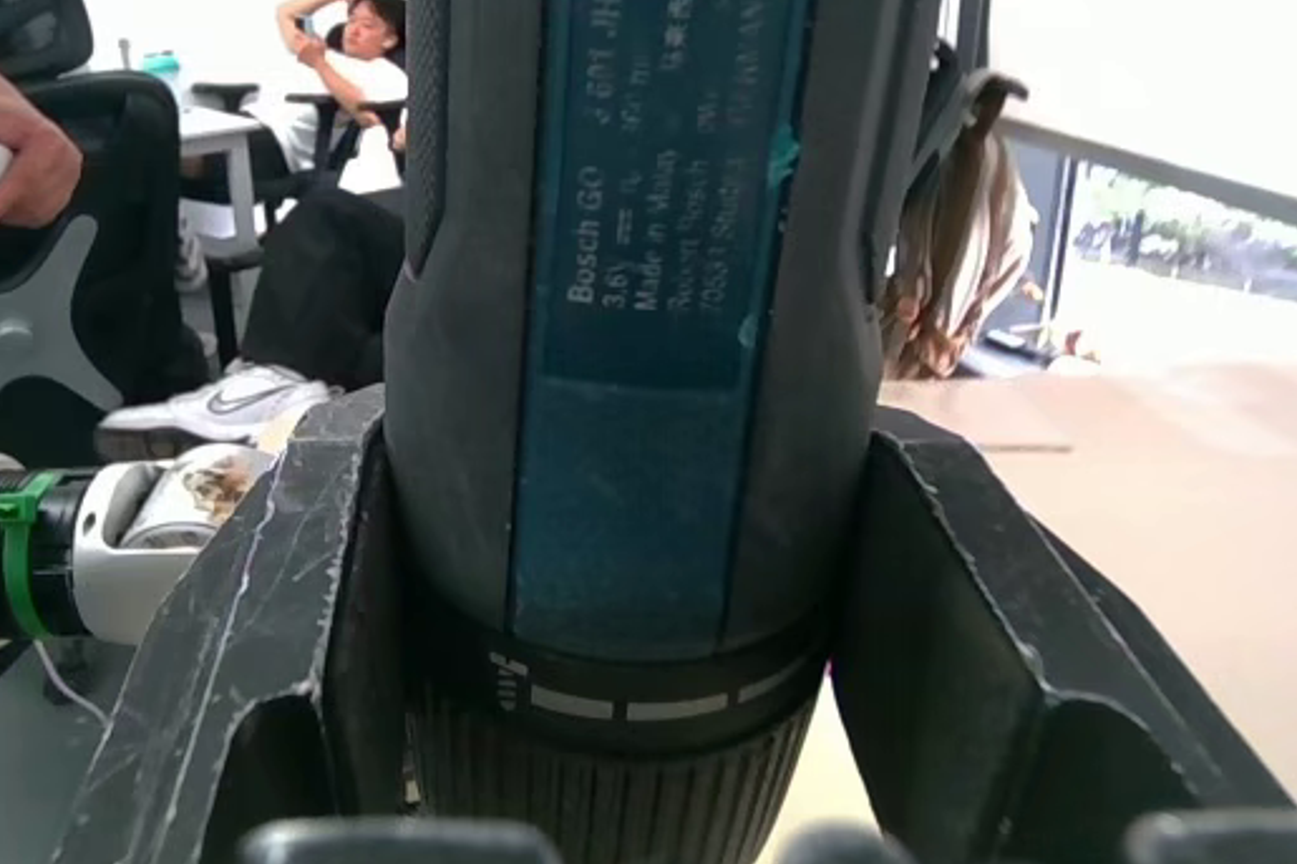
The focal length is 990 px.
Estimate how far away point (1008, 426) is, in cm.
58.4
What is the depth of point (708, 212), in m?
0.061
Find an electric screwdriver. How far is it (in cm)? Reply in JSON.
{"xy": [663, 144], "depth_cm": 6.0}
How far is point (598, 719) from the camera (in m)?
0.073
